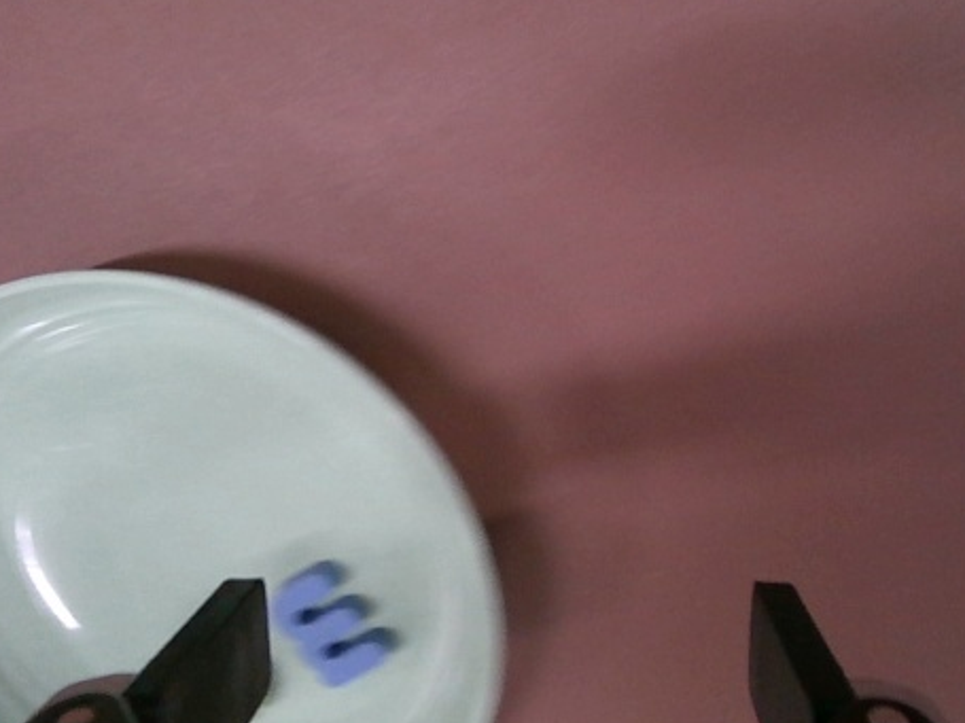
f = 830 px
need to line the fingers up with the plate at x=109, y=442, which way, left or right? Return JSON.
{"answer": "left"}
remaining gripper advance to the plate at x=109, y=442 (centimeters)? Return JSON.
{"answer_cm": 8.3}
